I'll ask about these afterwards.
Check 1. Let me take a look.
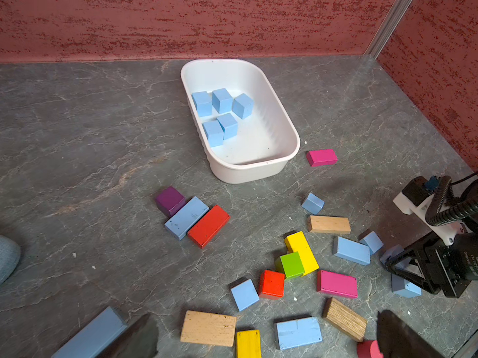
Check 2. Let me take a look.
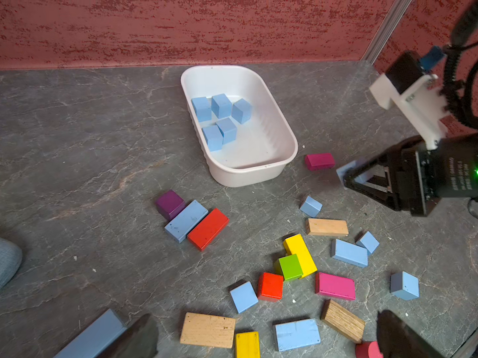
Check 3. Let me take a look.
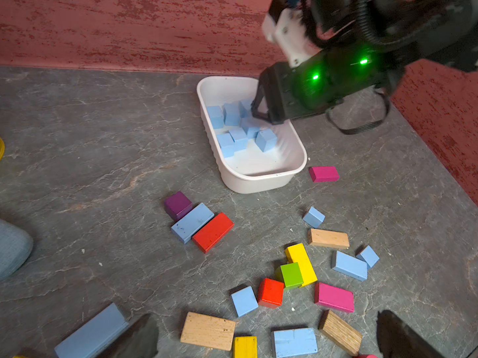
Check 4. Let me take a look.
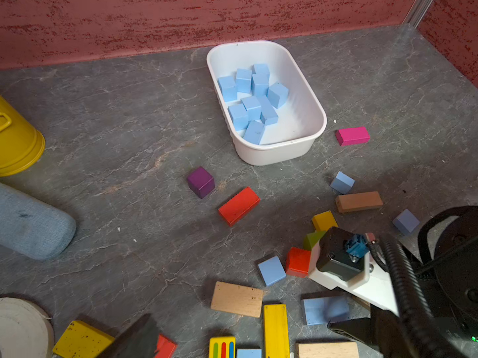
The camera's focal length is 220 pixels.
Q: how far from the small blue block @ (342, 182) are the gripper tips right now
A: approximately 312 millimetres
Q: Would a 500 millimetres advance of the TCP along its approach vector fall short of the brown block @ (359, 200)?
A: no
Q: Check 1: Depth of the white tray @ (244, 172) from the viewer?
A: approximately 345 millimetres
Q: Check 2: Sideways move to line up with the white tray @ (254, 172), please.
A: 21 millimetres to the left
